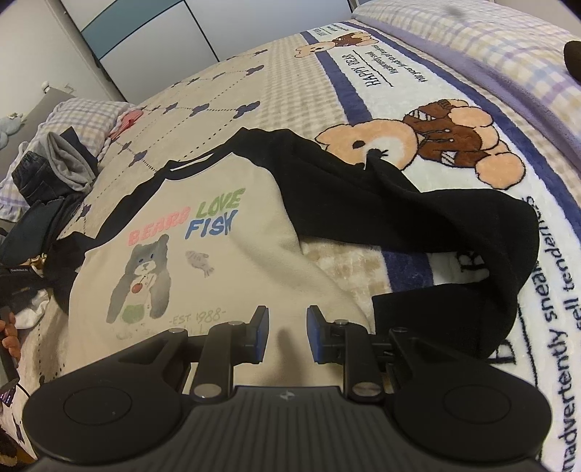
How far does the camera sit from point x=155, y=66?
131.7 cm
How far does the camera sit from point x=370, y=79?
38.9 cm
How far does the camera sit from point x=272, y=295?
21.5 cm
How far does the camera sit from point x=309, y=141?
29.6 cm
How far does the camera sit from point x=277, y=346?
18.9 cm
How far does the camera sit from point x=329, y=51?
57.1 cm
